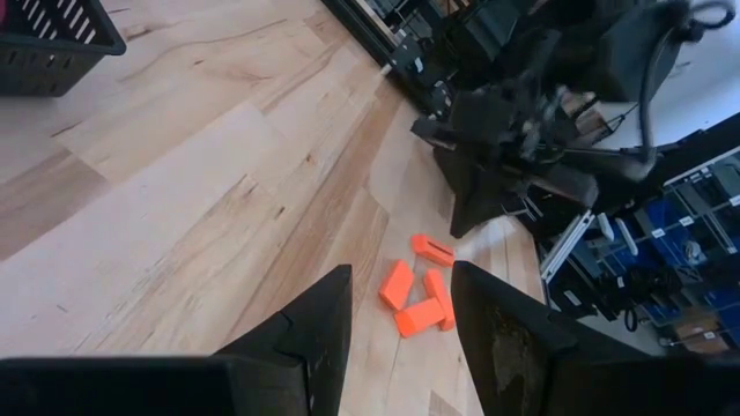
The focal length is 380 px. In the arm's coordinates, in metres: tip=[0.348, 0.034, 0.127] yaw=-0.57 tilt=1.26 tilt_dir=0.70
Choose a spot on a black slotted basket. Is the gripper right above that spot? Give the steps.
Black slotted basket: at (44, 56)
Spot straight below the gripper: (202, 400)
Error right in the picture ≈ -0.134 m
Error up in the picture ≈ 0.105 m
Picture right, in the arm's axes = (cos(yaw), sin(yaw)) = (cos(-0.57), sin(-0.57)) = (0.842, -0.540)
Picture up, in the arm's axes = (-sin(yaw), cos(yaw)) = (0.540, 0.842)
Move = error right × picture right + error up × picture up = -0.134 × (0.842, -0.540) + 0.105 × (0.540, 0.842) = (-0.056, 0.161) m
New position = tip + move = (0.348, 0.034) + (-0.056, 0.161) = (0.292, 0.195) m
Length of the move = √((-0.056)² + 0.161²) = 0.170 m
Lined up (within 0.02 m)? 0.170 ≥ 0.02, so no
